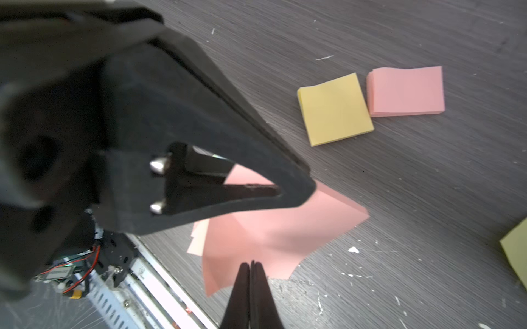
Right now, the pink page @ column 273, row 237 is one inch from the gripper tips.
